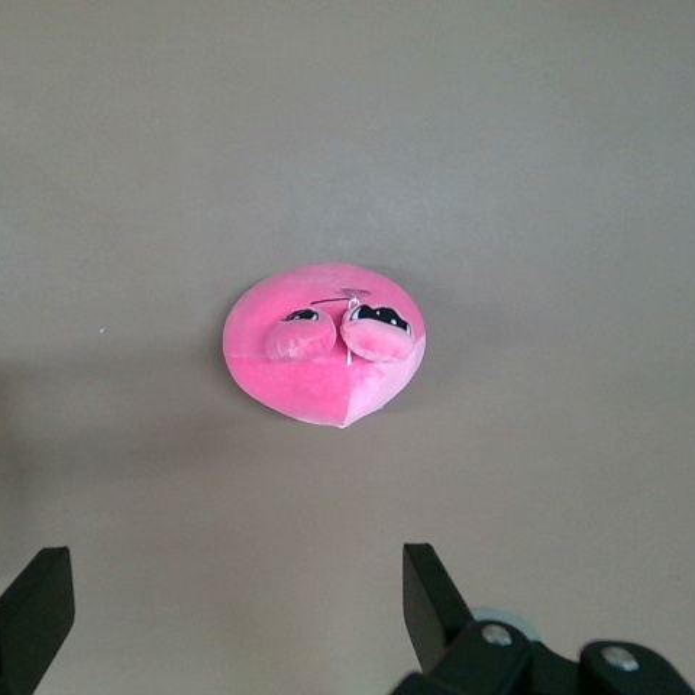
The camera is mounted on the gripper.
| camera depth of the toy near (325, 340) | 41.8 cm |
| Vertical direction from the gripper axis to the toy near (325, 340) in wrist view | up |
